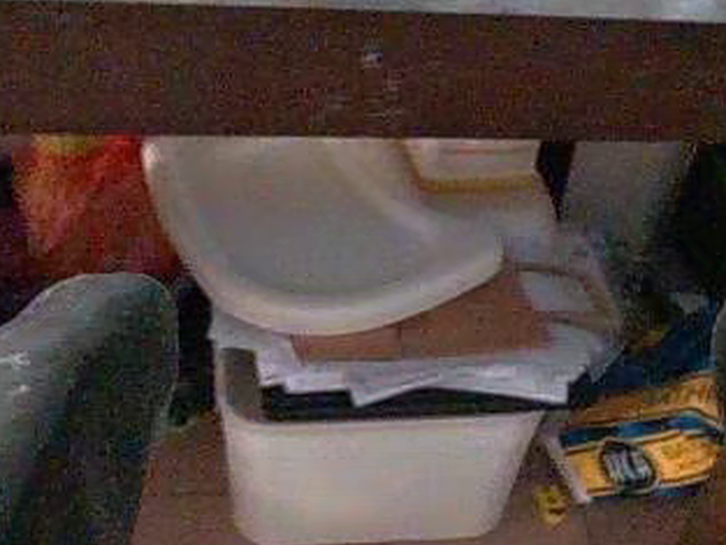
Query: What depth does the camera see the point at [54, 425] at?
A. 0.07 metres
B. 0.04 metres
C. 0.03 metres
Result: A.
Query: What depth does the camera see the point at [89, 175] at?
A. 0.99 metres
B. 0.64 metres
Result: A.
Query: What depth does the camera see the point at [84, 379] at?
A. 0.04 metres
B. 0.08 metres
C. 0.36 metres
D. 0.17 metres
Result: B.
Query: What depth does the camera see the point at [532, 337] at?
A. 0.44 metres
B. 0.22 metres
C. 0.90 metres
Result: C.
